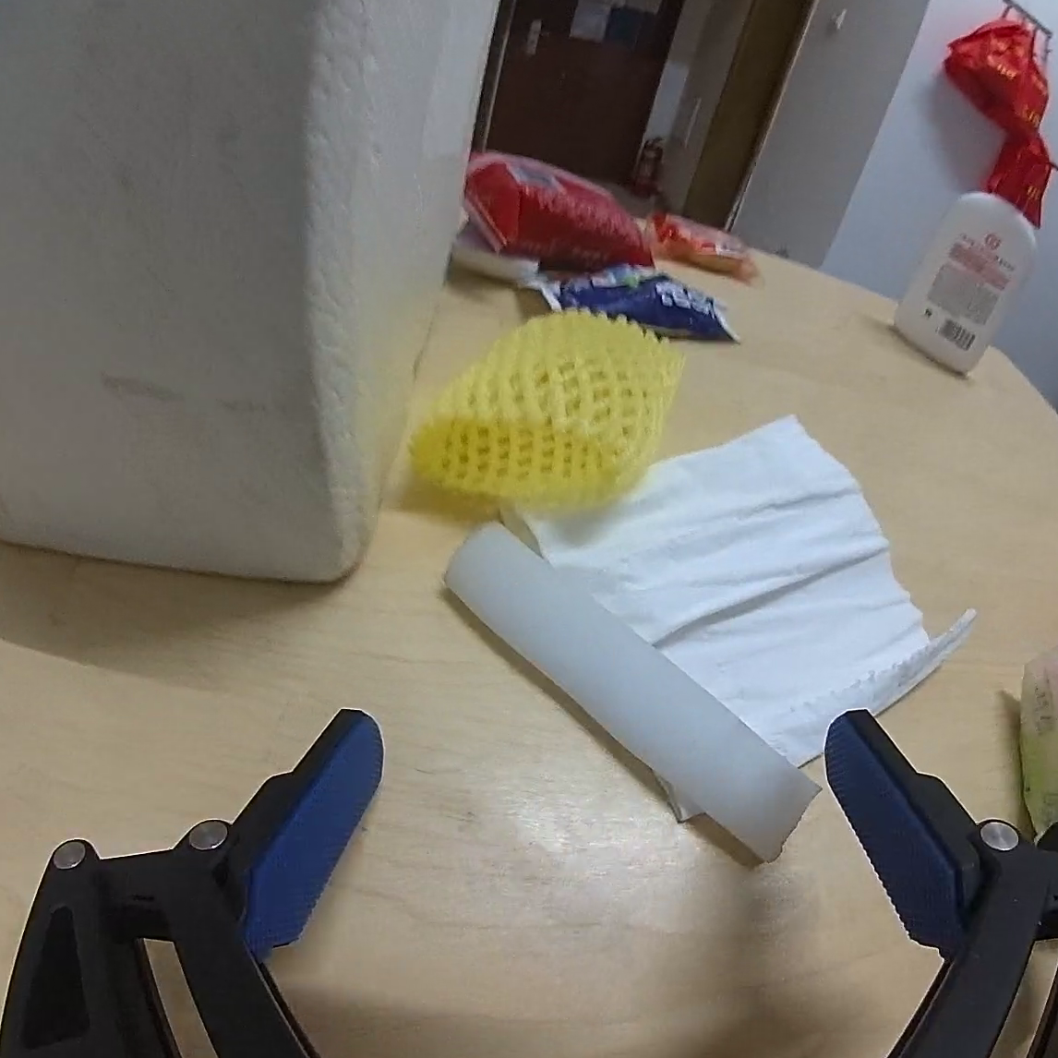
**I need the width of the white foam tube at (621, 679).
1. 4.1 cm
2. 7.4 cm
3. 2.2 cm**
3

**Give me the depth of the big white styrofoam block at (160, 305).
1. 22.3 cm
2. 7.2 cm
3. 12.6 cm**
2

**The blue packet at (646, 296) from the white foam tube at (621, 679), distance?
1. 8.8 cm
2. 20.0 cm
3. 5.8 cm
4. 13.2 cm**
2

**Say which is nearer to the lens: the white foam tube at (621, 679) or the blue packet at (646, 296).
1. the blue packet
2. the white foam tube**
2

